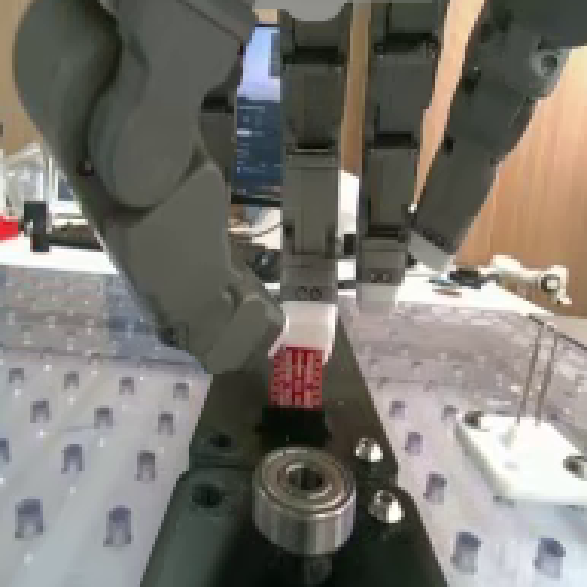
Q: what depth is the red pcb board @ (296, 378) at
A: 15.4 centimetres.
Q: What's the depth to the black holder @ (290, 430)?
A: 14.9 centimetres.
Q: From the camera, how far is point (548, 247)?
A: 270.1 centimetres.
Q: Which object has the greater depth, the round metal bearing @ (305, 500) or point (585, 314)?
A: Point (585, 314).
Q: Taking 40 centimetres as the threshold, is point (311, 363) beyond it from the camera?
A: No.
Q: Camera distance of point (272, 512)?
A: 9.0 centimetres.
